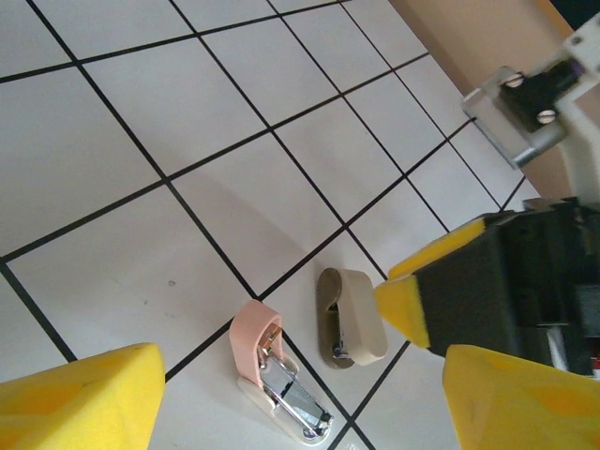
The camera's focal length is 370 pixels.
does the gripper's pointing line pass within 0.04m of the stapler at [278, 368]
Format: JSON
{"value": false}

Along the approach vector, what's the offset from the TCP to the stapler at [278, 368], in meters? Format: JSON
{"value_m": 0.085}

